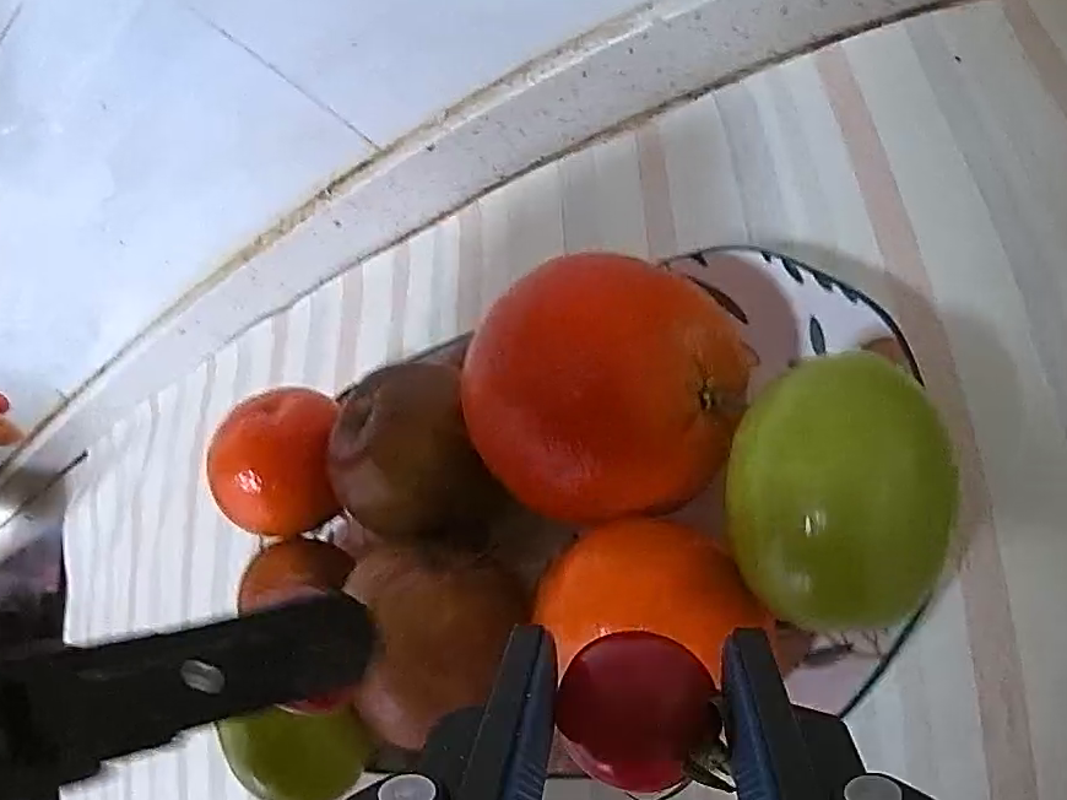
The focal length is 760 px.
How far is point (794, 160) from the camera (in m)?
0.27
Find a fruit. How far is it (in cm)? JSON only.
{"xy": [604, 372], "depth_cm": 18.2}
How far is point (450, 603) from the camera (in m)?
0.21
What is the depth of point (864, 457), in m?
0.15
